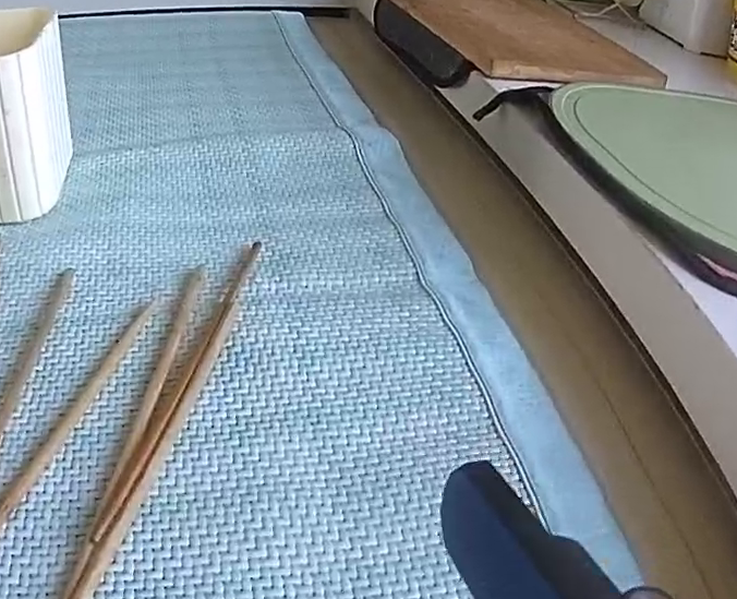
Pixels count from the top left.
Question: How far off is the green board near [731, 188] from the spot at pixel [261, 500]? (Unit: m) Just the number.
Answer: 0.391

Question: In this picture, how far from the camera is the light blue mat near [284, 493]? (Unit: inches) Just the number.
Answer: 11.6

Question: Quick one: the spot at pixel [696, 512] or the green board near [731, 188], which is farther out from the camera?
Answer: green board near [731, 188]

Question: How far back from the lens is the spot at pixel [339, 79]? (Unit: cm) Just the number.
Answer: 70.3

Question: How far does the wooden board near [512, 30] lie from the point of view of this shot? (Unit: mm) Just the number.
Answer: 659

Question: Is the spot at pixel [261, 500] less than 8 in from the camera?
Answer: no

